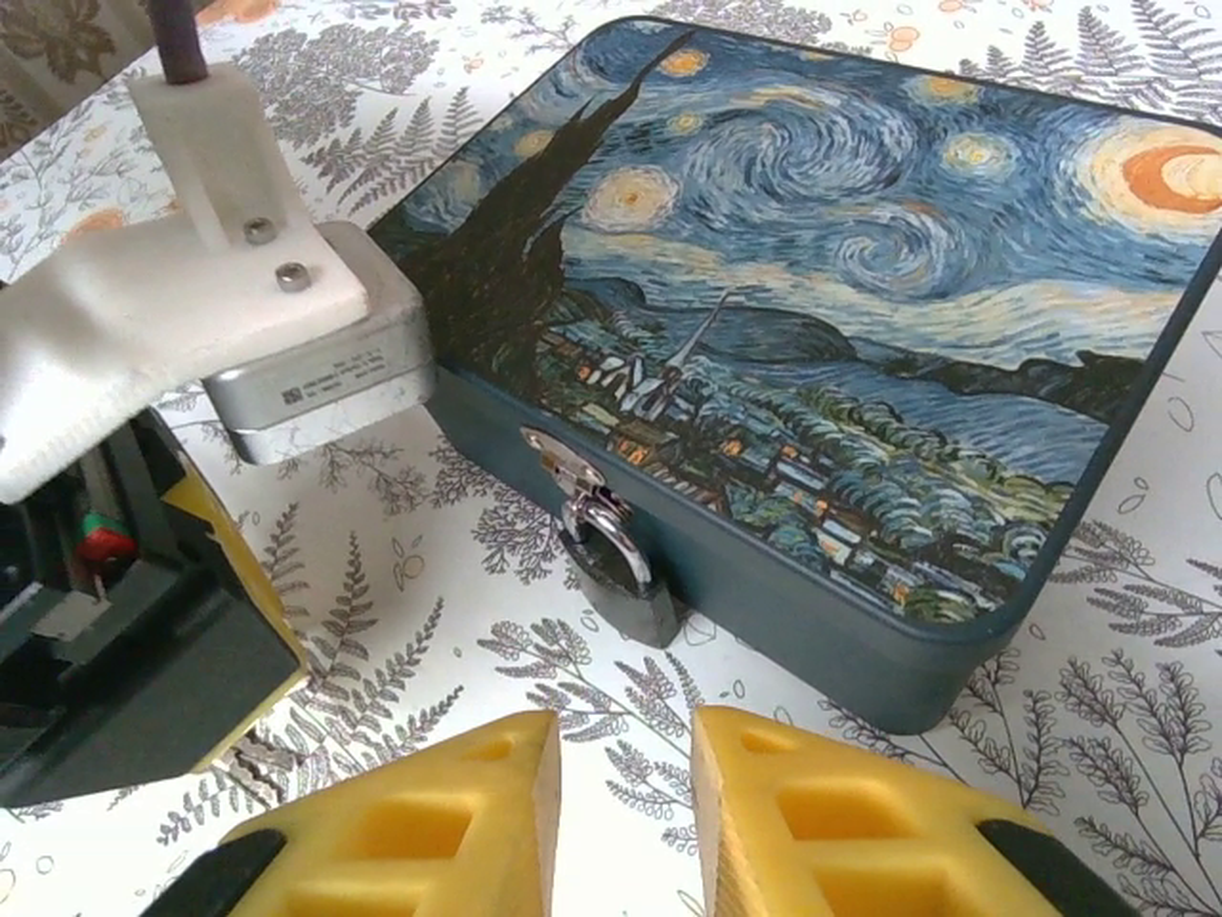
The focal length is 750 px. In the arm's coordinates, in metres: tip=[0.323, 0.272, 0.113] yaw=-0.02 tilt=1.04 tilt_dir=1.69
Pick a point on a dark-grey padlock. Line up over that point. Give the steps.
Dark-grey padlock: at (621, 566)
Where the gripper would land: (656, 772)
Offset right in the image: about -0.014 m
Offset up in the image: about 0.055 m
Image right, in the arm's axes = (cos(yaw), sin(yaw)) = (cos(-0.02), sin(-0.02)) = (1.000, -0.020)
Image up, in the arm's axes = (-sin(yaw), cos(yaw)) = (0.020, 1.000)
Move = offset right * image right + offset up * image up = -0.014 * (1.000, -0.020) + 0.055 * (0.020, 1.000) = (-0.013, 0.055) m
Goal = tip + move = (0.323, 0.272) + (-0.013, 0.055) = (0.310, 0.327) m
Length of the move = sqrt((-0.013)^2 + 0.055^2) = 0.057 m
Lined up already (within 0.02 m)? 0.057 >= 0.02, so no
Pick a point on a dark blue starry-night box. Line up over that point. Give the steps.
Dark blue starry-night box: at (915, 287)
Where the gripper would land: (656, 772)
Offset right in the image: about 0.056 m
Offset up in the image: about 0.086 m
Image right, in the arm's axes = (cos(yaw), sin(yaw)) = (cos(-0.02), sin(-0.02)) = (1.000, -0.020)
Image up, in the arm's axes = (-sin(yaw), cos(yaw)) = (0.020, 1.000)
Move = offset right * image right + offset up * image up = 0.056 * (1.000, -0.020) + 0.086 * (0.020, 1.000) = (0.058, 0.085) m
Goal = tip + move = (0.323, 0.272) + (0.058, 0.085) = (0.381, 0.357) m
Length of the move = sqrt(0.058^2 + 0.085^2) = 0.103 m
Lined up already (within 0.02 m)? 0.103 >= 0.02, so no
